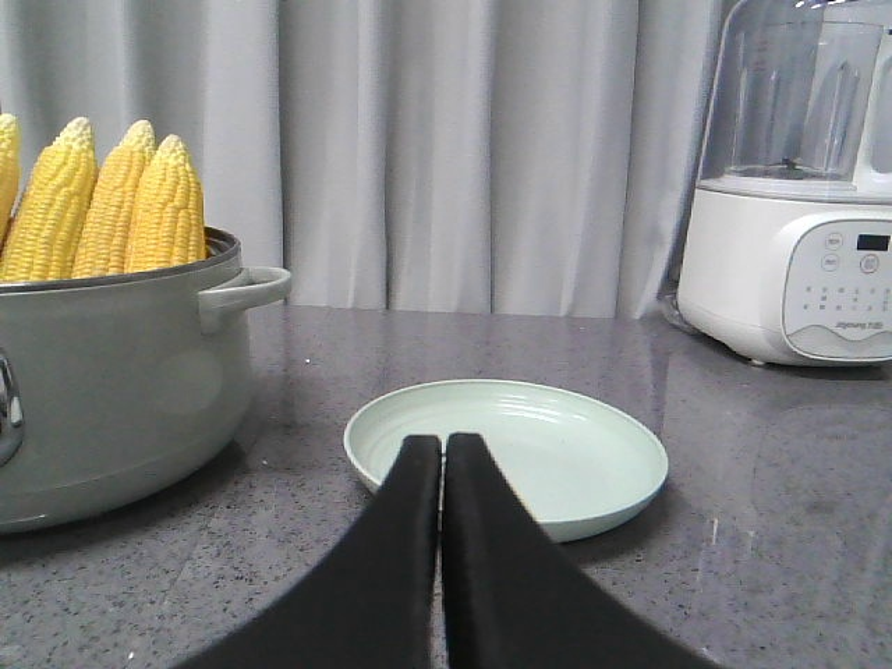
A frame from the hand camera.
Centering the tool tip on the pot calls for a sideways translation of 155 mm left.
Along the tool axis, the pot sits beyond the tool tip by 210 mm.
